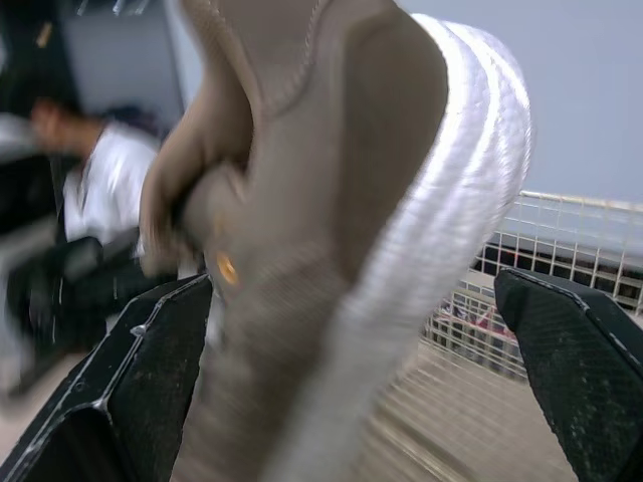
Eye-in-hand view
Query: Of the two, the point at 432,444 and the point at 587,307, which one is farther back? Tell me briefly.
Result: the point at 432,444
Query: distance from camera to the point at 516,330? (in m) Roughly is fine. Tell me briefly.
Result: 0.09 m or so.
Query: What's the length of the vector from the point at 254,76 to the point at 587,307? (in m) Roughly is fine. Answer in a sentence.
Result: The distance is about 0.08 m.
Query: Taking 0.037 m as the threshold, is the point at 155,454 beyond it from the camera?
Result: Yes
